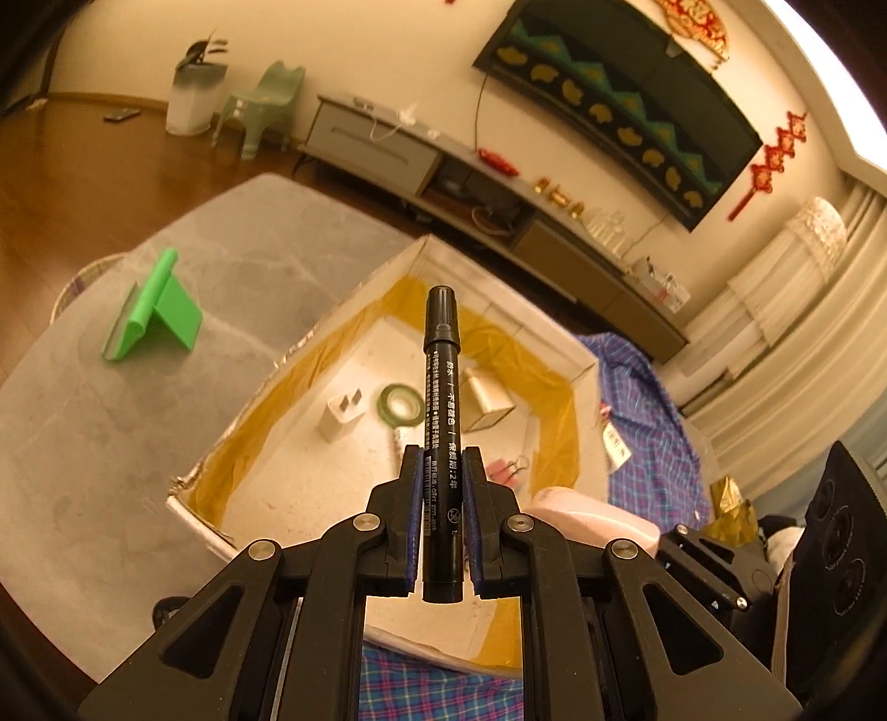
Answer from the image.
Prompt: Which one is deeper in the image, the black marker or the green stand?
Response: green stand

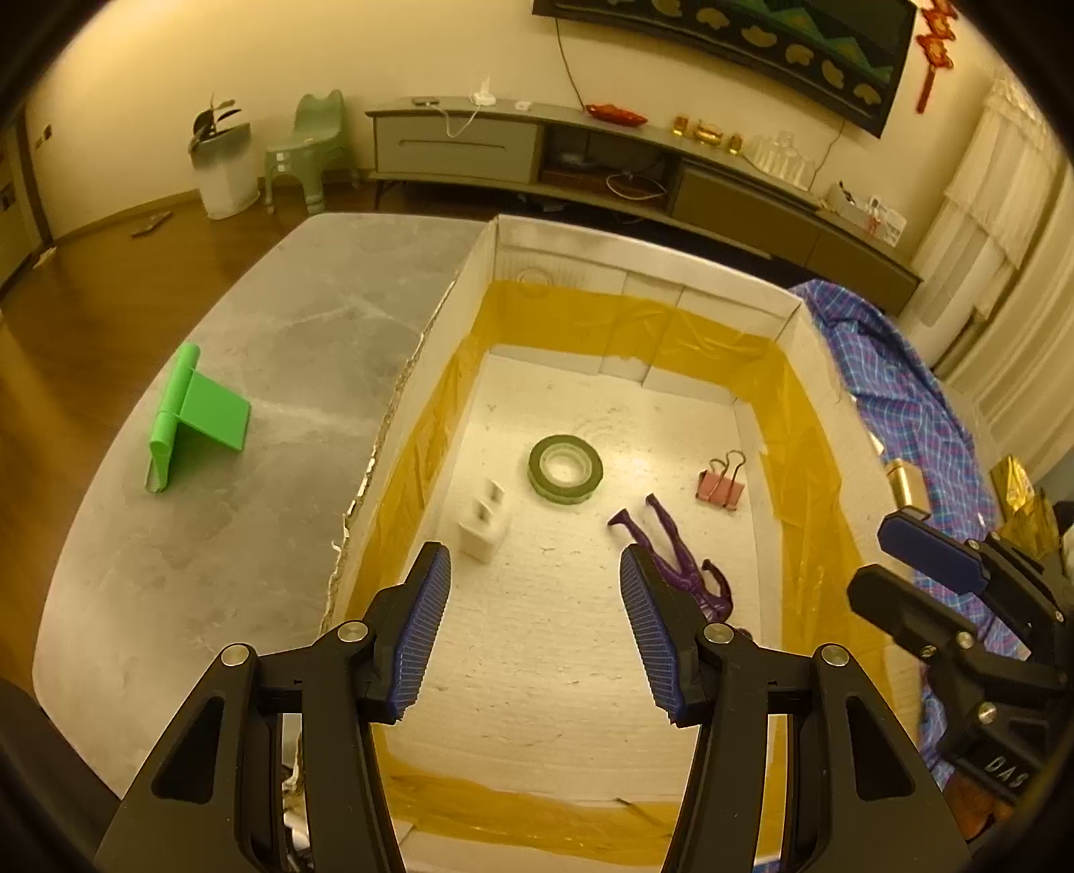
Prompt: Which one is deeper in the image, the pink binder clip or the white plug adapter?
Response: pink binder clip

